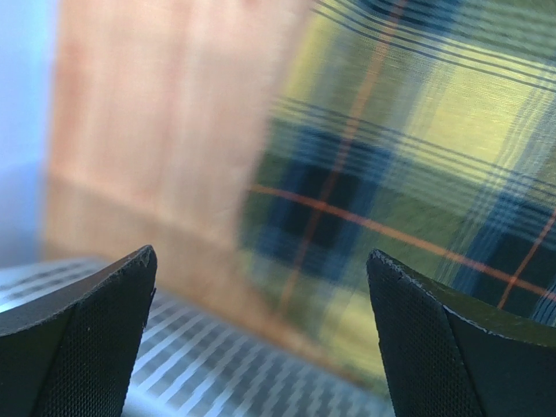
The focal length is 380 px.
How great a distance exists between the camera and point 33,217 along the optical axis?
0.935ft

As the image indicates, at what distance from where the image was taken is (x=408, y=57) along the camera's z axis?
181 mm

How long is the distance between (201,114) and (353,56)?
9.0 centimetres

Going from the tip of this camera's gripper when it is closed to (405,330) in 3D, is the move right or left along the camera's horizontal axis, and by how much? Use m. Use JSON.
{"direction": "right", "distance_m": 0.044}

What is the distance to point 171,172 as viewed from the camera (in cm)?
23.7

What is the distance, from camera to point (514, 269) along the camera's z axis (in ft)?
0.633

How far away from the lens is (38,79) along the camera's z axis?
248 mm

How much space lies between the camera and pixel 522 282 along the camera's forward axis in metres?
0.194

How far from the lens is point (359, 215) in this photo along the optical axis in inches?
8.23

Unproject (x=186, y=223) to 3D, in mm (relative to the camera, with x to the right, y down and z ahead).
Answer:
(-60, 10, 245)

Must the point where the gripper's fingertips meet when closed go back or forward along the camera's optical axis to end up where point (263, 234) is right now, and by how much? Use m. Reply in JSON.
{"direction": "forward", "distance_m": 0.081}

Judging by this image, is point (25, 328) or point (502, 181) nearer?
point (25, 328)

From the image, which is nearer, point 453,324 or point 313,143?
point 453,324

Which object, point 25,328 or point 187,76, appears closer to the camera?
point 25,328

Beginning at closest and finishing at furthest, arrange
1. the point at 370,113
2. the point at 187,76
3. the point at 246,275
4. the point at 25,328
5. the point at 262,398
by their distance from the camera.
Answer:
the point at 25,328 → the point at 262,398 → the point at 370,113 → the point at 187,76 → the point at 246,275

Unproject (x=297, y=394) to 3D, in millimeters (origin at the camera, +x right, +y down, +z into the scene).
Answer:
(10, 94, 188)

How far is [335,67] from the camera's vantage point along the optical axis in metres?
0.192

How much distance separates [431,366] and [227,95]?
0.171 metres

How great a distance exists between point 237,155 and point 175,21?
0.271ft

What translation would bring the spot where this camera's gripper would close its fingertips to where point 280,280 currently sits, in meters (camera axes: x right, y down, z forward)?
(0.008, 0.024, 0.087)

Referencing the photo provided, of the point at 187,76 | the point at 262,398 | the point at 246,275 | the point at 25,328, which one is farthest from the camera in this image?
the point at 246,275

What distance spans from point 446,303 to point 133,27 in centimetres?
22.0

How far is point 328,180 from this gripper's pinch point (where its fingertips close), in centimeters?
7.8

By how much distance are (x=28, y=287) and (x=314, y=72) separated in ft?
0.618

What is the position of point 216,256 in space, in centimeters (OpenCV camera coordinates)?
(-4.0, 3.2, 24.5)

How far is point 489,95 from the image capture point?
175 mm

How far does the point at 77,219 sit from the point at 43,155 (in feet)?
0.169
